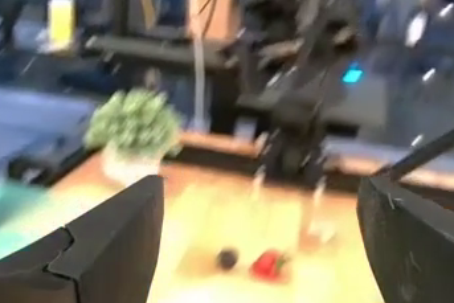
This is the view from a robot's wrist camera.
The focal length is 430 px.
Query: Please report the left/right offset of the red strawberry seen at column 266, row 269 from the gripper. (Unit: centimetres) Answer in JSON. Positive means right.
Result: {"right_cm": 3.9}
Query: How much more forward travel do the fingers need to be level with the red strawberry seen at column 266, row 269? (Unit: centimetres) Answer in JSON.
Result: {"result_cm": 32.6}
